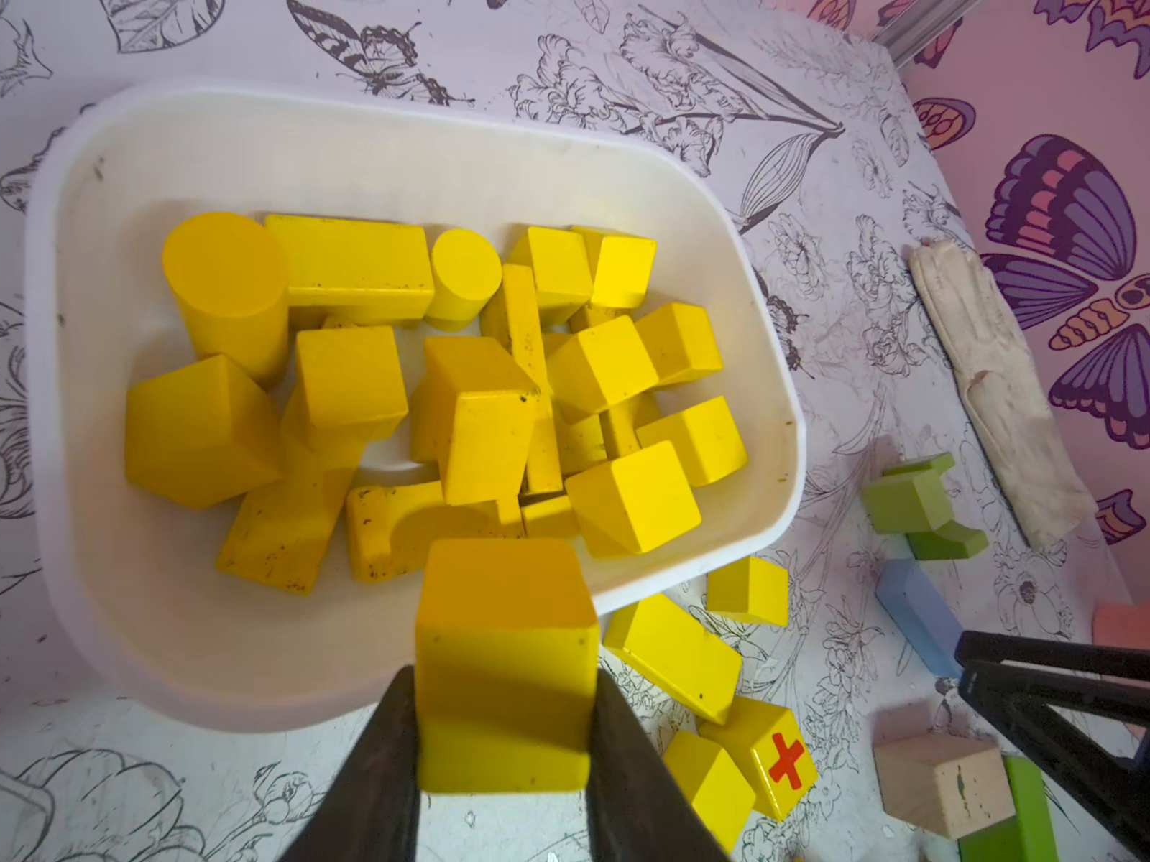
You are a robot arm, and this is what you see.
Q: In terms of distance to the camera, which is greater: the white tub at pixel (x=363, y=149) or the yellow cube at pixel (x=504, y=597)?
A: the white tub
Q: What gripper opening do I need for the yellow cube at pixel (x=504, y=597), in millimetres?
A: 29mm
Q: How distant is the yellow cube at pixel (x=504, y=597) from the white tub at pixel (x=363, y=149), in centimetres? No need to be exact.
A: 15cm
